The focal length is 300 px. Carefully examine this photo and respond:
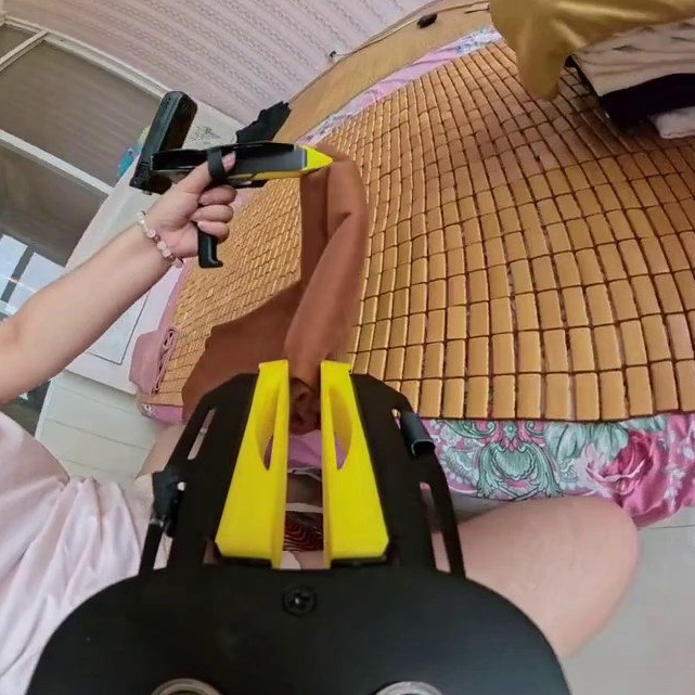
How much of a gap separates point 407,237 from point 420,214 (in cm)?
4.9

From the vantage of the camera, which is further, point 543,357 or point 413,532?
point 543,357

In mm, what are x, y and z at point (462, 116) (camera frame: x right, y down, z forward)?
(246, -459, 496)

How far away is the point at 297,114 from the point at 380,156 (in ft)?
3.697

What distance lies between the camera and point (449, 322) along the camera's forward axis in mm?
362

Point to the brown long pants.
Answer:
(325, 264)

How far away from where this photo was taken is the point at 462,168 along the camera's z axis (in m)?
0.446

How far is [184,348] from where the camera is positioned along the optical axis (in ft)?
3.069

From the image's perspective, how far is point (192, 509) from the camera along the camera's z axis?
0.058 metres

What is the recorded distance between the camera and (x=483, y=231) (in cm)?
37.8

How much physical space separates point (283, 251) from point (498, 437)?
2.050 ft

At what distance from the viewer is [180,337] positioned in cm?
102.9

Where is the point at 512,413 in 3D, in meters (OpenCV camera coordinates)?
(0.164, 0.062, 0.275)

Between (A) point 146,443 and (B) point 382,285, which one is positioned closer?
(B) point 382,285

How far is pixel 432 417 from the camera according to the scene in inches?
12.99

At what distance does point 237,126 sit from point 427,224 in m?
2.240

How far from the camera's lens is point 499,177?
38.8 cm

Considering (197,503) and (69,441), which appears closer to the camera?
(197,503)
